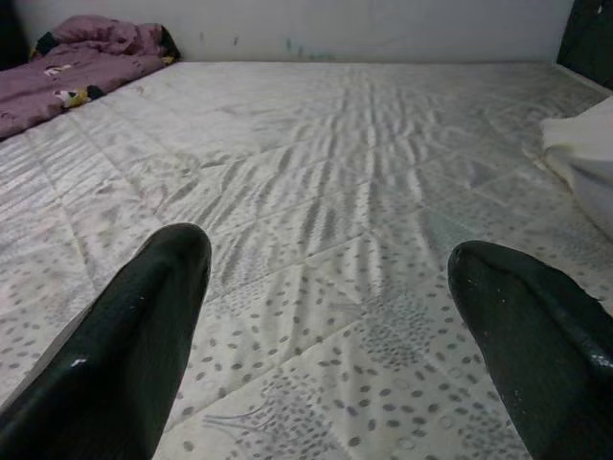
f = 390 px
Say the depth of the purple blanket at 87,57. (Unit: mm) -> The purple blanket at 87,57 sits about 1233 mm away.
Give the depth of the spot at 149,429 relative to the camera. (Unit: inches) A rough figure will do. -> Close to 3 in.
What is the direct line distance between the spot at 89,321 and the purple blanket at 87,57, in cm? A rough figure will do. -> Around 146 cm.
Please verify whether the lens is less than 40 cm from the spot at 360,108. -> no
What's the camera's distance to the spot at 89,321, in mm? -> 61 mm, roughly.
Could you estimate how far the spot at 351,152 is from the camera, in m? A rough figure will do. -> Roughly 0.66 m from the viewpoint.
